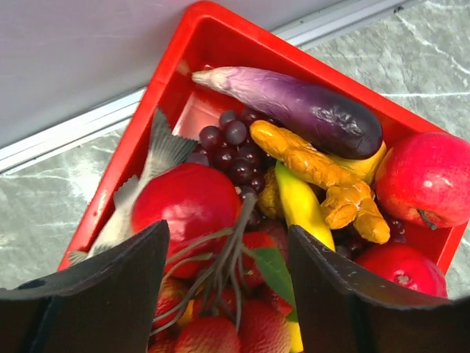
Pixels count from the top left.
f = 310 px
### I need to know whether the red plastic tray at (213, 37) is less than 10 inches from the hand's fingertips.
Yes

